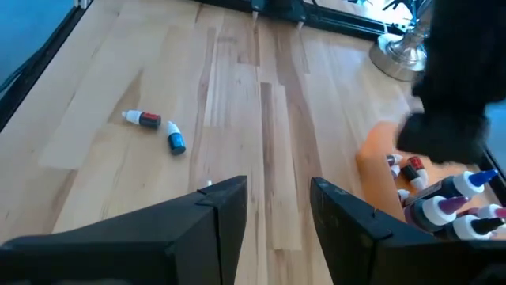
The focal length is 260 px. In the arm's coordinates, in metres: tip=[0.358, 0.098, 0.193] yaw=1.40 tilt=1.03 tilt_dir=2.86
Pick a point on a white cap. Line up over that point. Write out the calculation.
White cap: at (438, 217)
Going straight down, the gripper lands at: (232, 279)
Error right in the image ≈ 0.199 m
Error up in the image ≈ 0.048 m
Image right, in the arm's axes = (cos(yaw), sin(yaw)) = (cos(1.40), sin(1.40)) = (0.170, 0.985)
Image up, in the arm's axes = (-sin(yaw), cos(yaw)) = (-0.985, 0.170)
Move = error right * image right + error up * image up = 0.199 * (0.170, 0.985) + 0.048 * (-0.985, 0.170) = (-0.013, 0.204) m
Target = tip + move = (0.358, 0.098) + (-0.013, 0.204) = (0.345, 0.302) m
Length of the move = sqrt((-0.013)^2 + 0.204^2) = 0.204 m
Lined up before moving (within 0.02 m)? 0.204 >= 0.02, so no
